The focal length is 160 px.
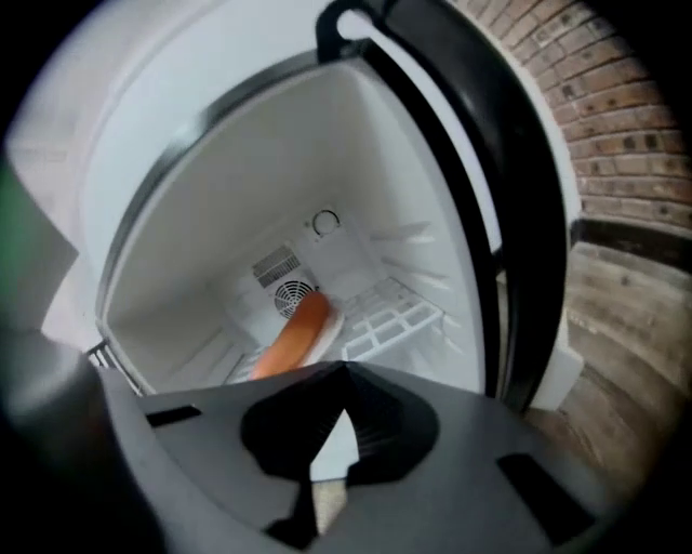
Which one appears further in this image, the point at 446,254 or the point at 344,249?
the point at 344,249

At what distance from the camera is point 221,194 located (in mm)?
141

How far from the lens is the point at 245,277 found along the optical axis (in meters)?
0.281

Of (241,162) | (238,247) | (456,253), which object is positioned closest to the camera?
(456,253)

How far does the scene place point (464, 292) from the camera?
10.1 centimetres

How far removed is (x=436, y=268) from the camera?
4.74 inches

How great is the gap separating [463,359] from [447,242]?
13.2 centimetres

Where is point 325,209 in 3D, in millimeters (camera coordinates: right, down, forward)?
(-36, -115, 268)

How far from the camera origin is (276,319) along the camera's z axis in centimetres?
29.5

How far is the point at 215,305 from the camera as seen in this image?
0.275m

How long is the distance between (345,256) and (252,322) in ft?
0.744

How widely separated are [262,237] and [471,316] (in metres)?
0.314

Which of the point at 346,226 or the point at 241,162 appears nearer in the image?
the point at 241,162

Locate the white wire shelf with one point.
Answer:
(395, 320)

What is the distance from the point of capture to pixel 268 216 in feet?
0.796

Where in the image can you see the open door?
[476,195]

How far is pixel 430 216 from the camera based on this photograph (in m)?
0.096

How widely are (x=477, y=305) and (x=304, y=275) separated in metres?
0.254

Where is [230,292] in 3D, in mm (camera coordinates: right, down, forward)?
(-230, 33, 284)
